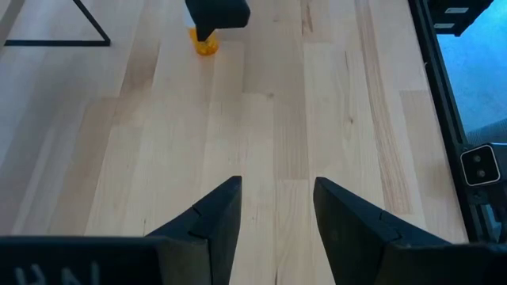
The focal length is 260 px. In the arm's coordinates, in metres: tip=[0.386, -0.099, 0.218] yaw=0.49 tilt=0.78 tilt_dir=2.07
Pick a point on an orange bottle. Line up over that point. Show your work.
Orange bottle: at (205, 45)
Where the gripper would land: (266, 236)
Error right in the picture ~ -0.091 m
Error up in the picture ~ 0.274 m
Picture right, in the arm's axes = (cos(yaw), sin(yaw)) = (cos(0.49), sin(0.49)) = (0.882, 0.471)
Picture up, in the arm's axes = (-sin(yaw), cos(yaw)) = (-0.471, 0.882)
Move = error right * picture right + error up * picture up = -0.091 * (0.882, 0.471) + 0.274 * (-0.471, 0.882) = (-0.209, 0.199) m
Target = tip + move = (0.386, -0.099) + (-0.209, 0.199) = (0.177, 0.100) m
Distance to move = sqrt((-0.209)**2 + 0.199**2) = 0.289 m
Lined up to begin with (within 0.02 m)? 0.289 >= 0.02, so no
